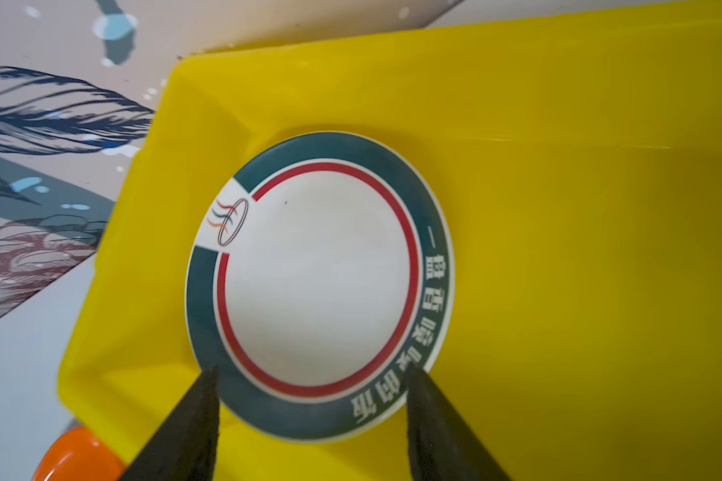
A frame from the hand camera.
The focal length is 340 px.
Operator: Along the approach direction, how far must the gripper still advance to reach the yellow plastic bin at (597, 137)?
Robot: 5.2in
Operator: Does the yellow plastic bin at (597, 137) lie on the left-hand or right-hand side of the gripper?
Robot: Right
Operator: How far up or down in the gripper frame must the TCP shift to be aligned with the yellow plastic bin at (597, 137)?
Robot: 1.0in up
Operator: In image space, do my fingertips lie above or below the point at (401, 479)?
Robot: Above
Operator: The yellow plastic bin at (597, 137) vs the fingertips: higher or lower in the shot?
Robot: Higher
